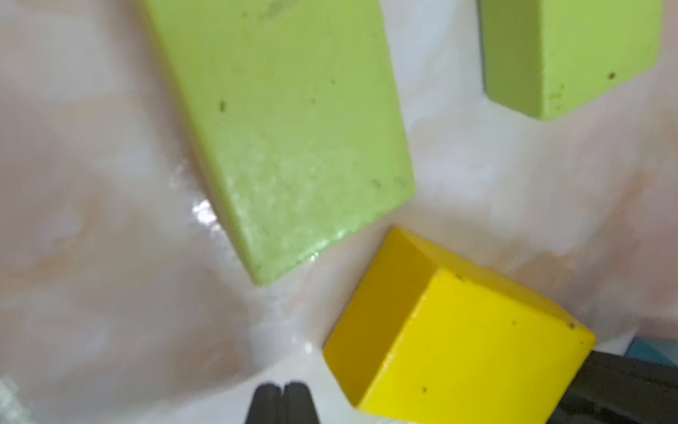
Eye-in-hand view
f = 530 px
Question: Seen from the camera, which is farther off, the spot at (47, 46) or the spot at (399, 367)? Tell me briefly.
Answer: My answer is the spot at (399, 367).

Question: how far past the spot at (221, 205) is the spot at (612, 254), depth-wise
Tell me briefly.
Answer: About 81 mm further away.

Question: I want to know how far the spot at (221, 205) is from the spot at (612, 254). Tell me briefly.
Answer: approx 121 mm

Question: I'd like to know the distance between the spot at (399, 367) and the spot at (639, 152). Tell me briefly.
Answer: It comes to 83 mm.

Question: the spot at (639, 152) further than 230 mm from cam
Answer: No.

